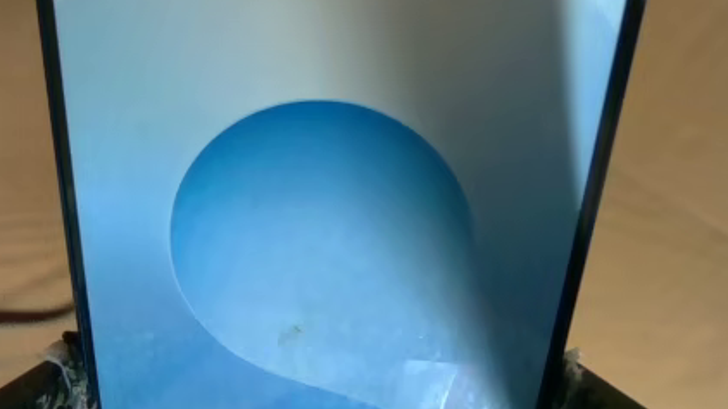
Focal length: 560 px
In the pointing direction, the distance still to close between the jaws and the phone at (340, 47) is 5 millimetres.
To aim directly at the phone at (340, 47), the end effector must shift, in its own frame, up.
